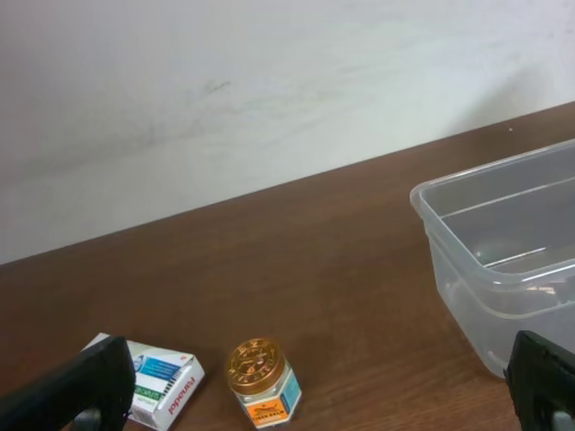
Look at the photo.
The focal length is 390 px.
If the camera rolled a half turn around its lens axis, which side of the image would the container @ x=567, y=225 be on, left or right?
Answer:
left
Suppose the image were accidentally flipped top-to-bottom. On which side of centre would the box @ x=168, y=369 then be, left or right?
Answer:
left
